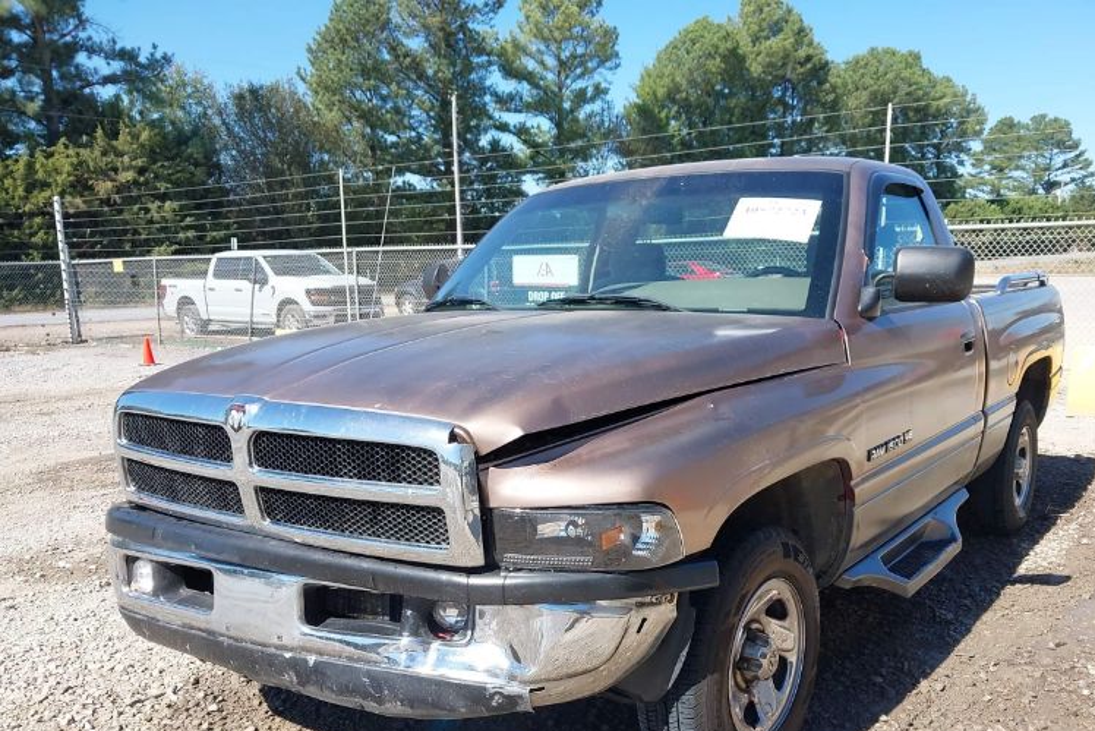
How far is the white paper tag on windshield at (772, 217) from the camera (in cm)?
356.2
